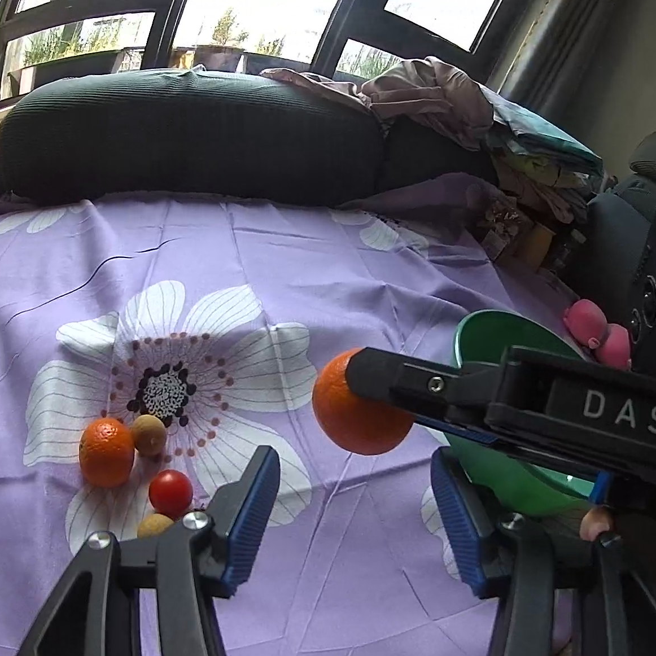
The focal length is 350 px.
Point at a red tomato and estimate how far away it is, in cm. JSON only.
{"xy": [169, 488], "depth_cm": 17.2}
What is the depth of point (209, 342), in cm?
24.6
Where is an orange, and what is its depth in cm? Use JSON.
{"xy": [357, 424], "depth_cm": 13.2}
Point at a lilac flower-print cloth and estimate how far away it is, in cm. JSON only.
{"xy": [204, 312], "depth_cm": 26.6}
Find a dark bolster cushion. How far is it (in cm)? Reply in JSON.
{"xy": [247, 136], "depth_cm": 44.8}
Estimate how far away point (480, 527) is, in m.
0.08
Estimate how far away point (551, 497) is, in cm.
19.9
